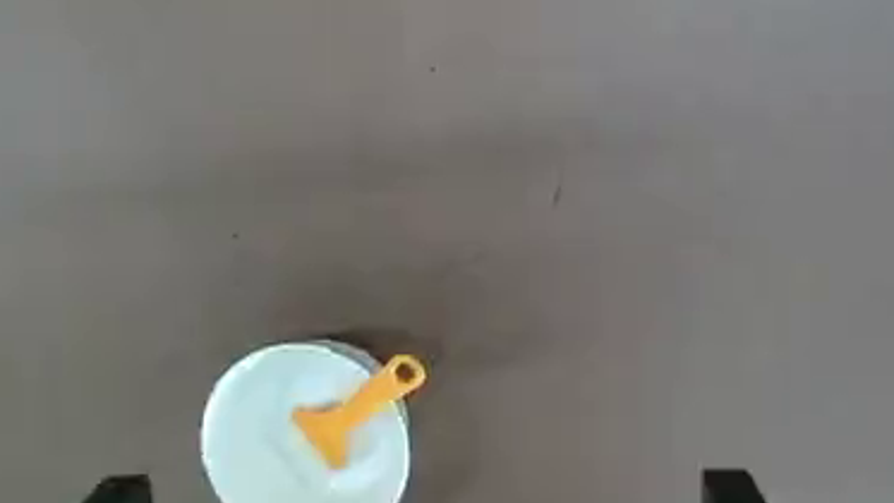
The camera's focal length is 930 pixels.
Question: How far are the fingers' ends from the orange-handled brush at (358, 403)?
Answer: 0.370 m

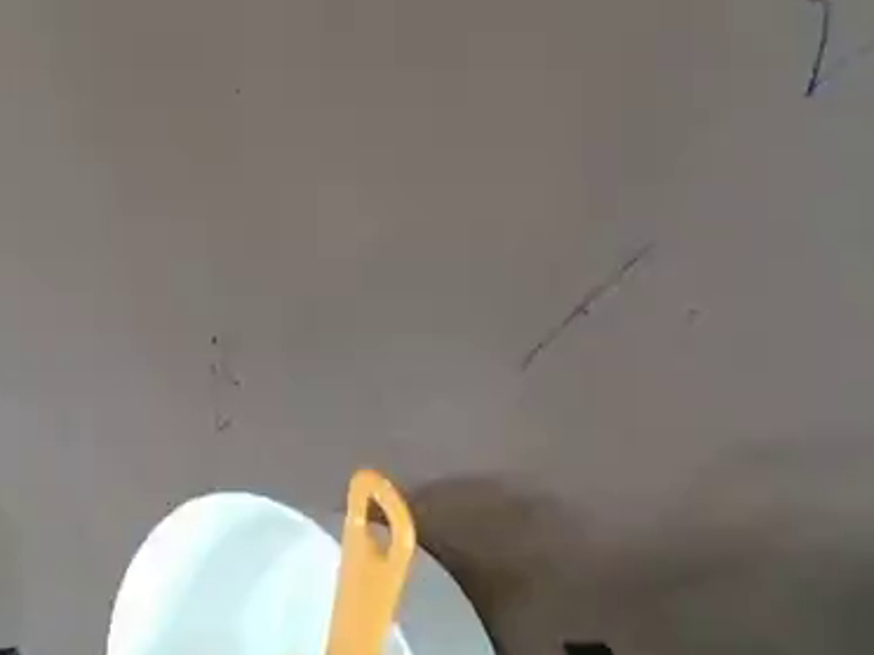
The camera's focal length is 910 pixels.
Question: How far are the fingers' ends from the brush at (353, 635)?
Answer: 0.049 m

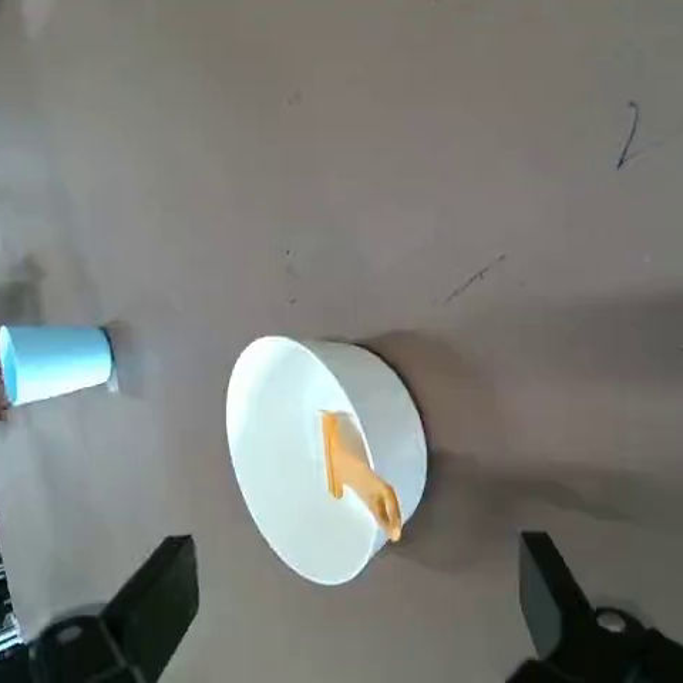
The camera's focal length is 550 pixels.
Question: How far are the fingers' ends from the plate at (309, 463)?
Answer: 0.157 m

